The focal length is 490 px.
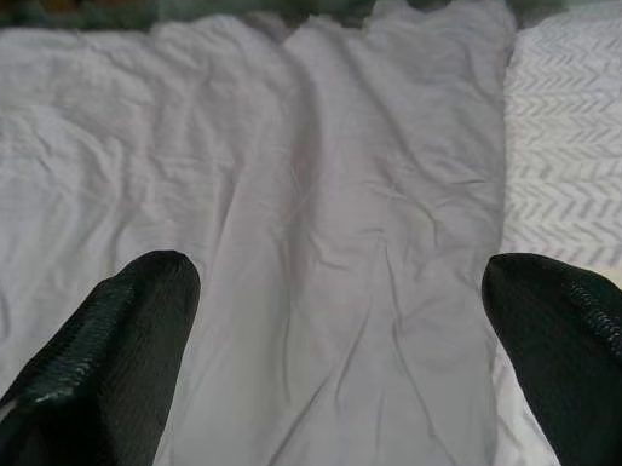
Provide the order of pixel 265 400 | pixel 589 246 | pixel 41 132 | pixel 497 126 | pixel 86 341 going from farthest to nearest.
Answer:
pixel 41 132 → pixel 497 126 → pixel 589 246 → pixel 265 400 → pixel 86 341

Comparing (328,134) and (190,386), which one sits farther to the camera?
(328,134)

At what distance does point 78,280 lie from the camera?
20.15 inches

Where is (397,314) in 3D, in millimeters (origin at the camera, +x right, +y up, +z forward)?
(68, -64, 388)

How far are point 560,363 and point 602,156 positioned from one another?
0.557 metres

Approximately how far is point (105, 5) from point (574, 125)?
892mm

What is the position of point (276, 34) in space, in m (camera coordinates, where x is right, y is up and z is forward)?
(-0.063, 0.363, 0.903)

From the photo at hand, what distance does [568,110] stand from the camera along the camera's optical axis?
24.51 inches

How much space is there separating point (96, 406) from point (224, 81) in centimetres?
81.0

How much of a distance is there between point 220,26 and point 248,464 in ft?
2.817

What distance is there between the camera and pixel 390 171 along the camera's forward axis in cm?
54.1

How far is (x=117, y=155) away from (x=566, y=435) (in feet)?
2.326

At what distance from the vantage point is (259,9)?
97.7 cm

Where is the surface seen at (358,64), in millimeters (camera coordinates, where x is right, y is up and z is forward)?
(73, 257, 754)

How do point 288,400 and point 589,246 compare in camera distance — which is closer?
point 288,400

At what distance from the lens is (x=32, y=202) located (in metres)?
0.638

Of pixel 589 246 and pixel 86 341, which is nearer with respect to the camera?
pixel 86 341

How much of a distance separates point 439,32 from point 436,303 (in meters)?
0.550

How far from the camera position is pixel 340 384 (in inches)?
14.20

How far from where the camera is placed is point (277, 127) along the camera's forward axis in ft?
2.172

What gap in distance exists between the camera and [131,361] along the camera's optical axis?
68 millimetres

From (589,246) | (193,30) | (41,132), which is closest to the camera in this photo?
(589,246)

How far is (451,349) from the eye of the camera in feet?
1.268
